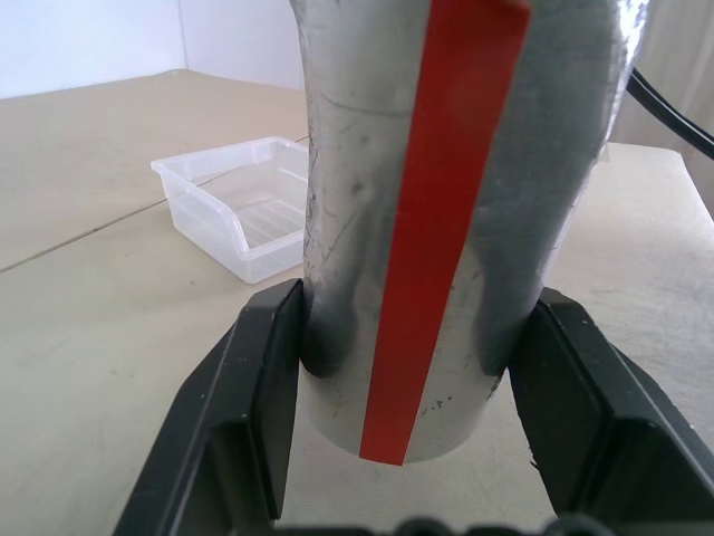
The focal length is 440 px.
**What's the depth of the spot at pixel x=442, y=379 in this frame in centimetres? Spell it out.**
eight centimetres

**closer one? the spot at pixel x=653, y=405 / the spot at pixel x=432, y=440**
the spot at pixel x=653, y=405

**distance from camera to the spot at pixel x=263, y=520 in centimetres? Spell it out.**
seven centimetres

**Which of the two, the spot at pixel x=568, y=140 or the spot at pixel x=649, y=299, is further from the camera?**
the spot at pixel x=649, y=299

**How much distance separates the camera from the spot at pixel x=485, y=294 in centimetres? Spell it out.**
seven centimetres

